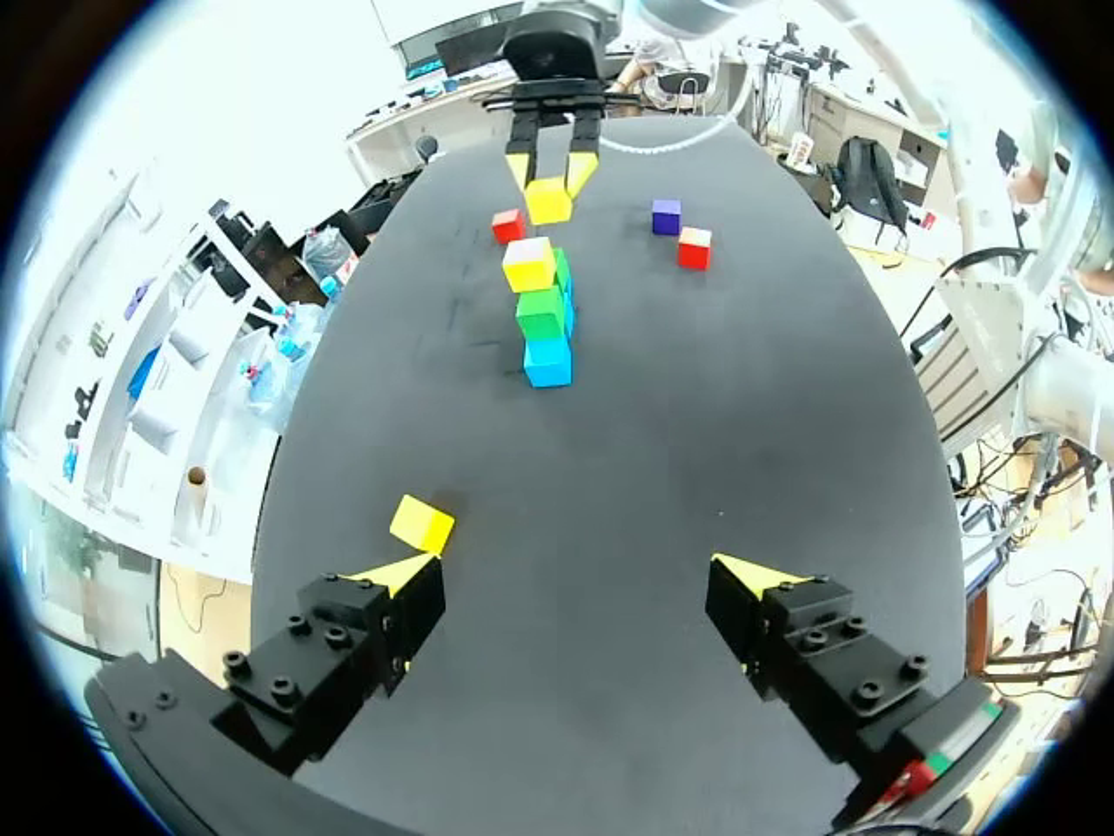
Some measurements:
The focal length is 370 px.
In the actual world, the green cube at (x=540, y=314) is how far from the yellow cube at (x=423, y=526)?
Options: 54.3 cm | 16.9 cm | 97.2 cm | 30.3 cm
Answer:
16.9 cm
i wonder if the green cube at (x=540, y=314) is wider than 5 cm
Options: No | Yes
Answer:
No
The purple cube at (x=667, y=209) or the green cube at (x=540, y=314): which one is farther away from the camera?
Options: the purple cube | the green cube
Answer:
the purple cube
